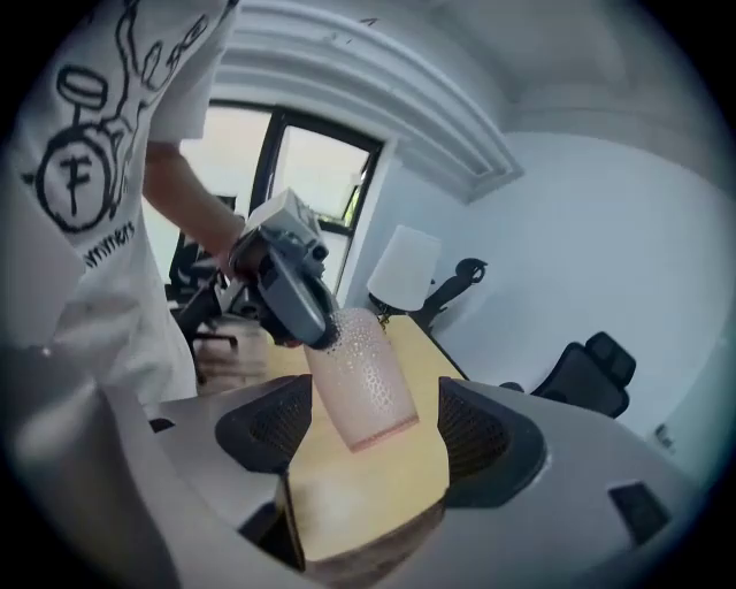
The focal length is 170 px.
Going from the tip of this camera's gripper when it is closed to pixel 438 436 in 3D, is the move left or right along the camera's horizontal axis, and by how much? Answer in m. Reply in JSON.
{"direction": "right", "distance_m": 0.179}

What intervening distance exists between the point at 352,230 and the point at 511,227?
56.80 inches

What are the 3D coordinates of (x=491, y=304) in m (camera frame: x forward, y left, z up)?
(1.329, -1.066, -0.088)

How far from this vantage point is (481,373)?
131.3 centimetres

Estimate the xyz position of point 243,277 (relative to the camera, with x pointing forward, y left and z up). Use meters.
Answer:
(0.168, 0.138, 0.018)

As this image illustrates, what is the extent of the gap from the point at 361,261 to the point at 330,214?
656 mm

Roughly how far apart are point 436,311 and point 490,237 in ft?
2.92

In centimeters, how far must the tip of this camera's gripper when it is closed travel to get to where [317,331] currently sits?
4.2

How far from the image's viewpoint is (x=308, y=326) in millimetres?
123

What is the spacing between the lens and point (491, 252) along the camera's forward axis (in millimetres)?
1360

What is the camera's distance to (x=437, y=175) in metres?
1.36

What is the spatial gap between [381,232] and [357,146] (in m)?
0.80

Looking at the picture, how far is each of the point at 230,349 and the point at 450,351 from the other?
6.386 ft

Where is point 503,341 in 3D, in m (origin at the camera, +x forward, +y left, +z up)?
(1.200, -1.104, -0.385)

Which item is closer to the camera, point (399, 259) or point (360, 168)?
point (399, 259)

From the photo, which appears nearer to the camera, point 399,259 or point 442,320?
point 399,259

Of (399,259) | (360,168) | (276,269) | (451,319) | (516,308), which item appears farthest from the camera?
(451,319)

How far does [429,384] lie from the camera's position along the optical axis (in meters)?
0.48

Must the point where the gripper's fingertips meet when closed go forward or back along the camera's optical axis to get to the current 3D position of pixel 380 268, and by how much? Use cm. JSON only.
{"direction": "forward", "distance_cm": 30.5}

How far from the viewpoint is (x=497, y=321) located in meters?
1.27

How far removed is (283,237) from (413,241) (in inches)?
10.64

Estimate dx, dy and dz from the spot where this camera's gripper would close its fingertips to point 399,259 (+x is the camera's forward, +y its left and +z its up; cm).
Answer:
(27.2, -7.6, 13.0)

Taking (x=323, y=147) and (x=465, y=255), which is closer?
(x=323, y=147)

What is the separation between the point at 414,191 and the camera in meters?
1.38

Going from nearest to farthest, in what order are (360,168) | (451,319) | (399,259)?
(399,259) < (360,168) < (451,319)

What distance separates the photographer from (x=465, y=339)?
150.3 centimetres

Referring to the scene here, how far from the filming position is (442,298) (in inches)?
48.72
